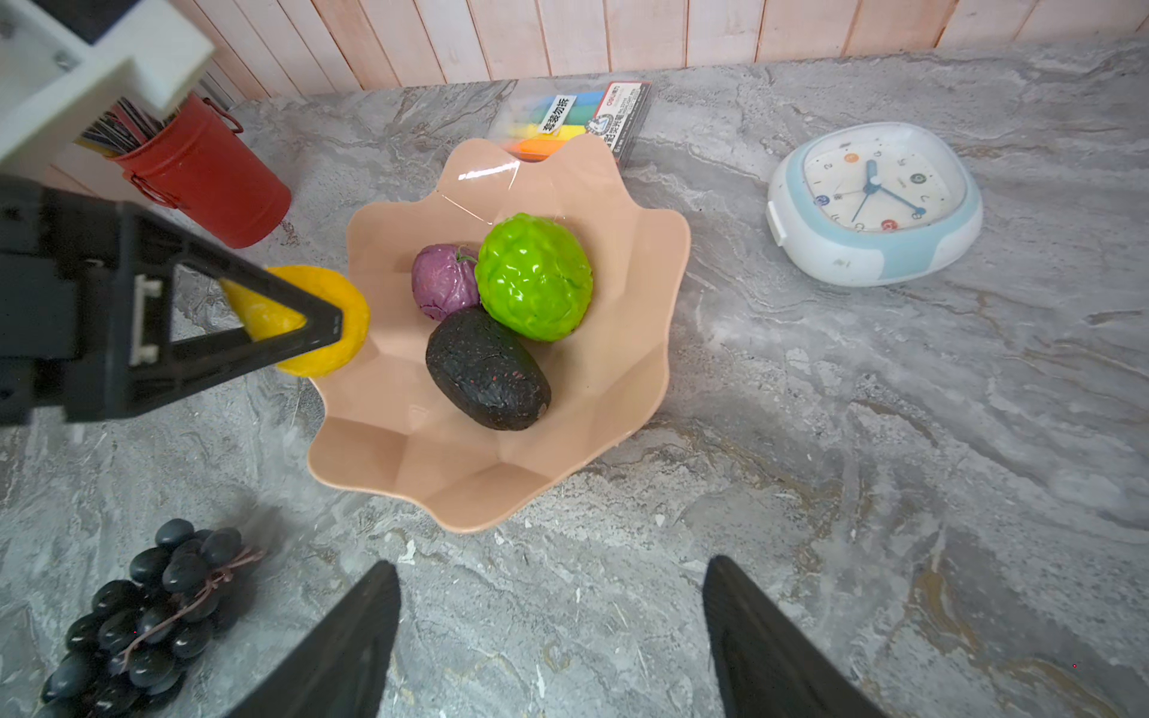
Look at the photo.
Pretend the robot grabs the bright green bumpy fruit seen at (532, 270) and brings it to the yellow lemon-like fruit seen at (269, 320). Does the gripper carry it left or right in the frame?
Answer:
Left.
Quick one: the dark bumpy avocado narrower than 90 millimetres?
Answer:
Yep.
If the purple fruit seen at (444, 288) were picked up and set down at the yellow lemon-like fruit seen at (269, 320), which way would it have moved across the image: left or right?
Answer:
Left.
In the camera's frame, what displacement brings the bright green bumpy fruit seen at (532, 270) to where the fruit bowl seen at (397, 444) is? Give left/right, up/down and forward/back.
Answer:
Left: 83 millimetres, then down: 96 millimetres, then forward: 17 millimetres.
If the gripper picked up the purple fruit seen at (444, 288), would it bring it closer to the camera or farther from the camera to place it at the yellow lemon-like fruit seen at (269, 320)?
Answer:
Closer.
